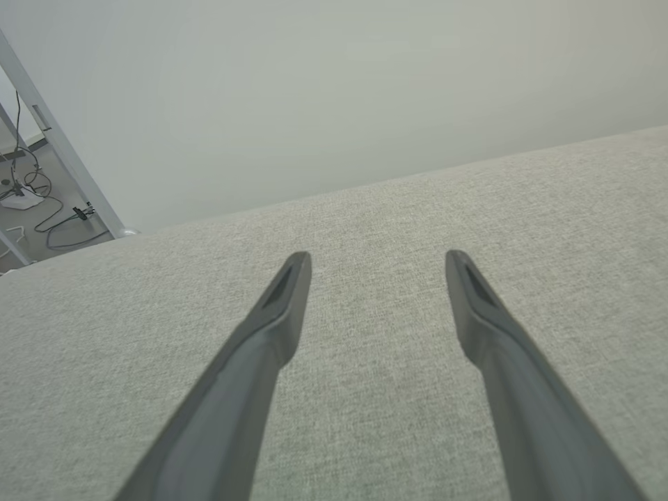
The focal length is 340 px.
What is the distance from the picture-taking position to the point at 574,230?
18.5cm

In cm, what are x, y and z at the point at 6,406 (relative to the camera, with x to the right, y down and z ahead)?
(-16.5, 7.9, 17.8)

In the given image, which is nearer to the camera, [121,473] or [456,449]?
[456,449]

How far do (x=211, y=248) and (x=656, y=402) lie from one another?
261 mm

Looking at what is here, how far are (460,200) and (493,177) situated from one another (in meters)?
0.05

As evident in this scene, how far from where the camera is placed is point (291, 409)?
0.14 meters

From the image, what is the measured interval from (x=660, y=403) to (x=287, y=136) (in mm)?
486

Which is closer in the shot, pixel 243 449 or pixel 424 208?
pixel 243 449

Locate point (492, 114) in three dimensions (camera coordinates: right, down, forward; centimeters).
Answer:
(23.8, -20.5, 48.0)

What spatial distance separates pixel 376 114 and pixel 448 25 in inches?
5.65

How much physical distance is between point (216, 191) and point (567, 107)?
559 millimetres

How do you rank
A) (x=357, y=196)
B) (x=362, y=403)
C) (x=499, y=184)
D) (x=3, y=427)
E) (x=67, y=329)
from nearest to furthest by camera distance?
(x=362, y=403) → (x=3, y=427) → (x=67, y=329) → (x=499, y=184) → (x=357, y=196)

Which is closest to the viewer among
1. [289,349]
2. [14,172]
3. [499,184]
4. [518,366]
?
[518,366]

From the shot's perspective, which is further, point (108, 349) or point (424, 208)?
point (424, 208)

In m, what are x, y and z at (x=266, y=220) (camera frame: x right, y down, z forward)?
(-0.055, -0.025, 0.284)

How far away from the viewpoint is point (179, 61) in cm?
43.7

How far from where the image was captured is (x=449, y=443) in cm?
11.6

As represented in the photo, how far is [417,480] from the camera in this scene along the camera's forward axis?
11.0 cm

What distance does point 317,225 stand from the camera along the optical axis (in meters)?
0.26

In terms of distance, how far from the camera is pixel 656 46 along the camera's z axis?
1.379ft

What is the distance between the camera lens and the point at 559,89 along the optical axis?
0.46 meters

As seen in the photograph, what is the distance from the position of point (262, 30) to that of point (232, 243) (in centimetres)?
31.1

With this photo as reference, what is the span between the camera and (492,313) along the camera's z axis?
73mm
